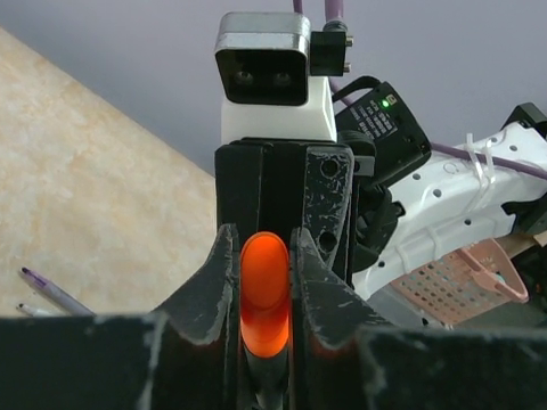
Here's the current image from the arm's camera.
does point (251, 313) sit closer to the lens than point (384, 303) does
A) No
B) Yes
B
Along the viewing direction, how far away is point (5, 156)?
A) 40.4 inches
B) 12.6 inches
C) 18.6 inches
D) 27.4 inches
C
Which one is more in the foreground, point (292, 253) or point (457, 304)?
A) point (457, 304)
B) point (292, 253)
B
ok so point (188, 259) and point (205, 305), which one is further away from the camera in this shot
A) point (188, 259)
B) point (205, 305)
A
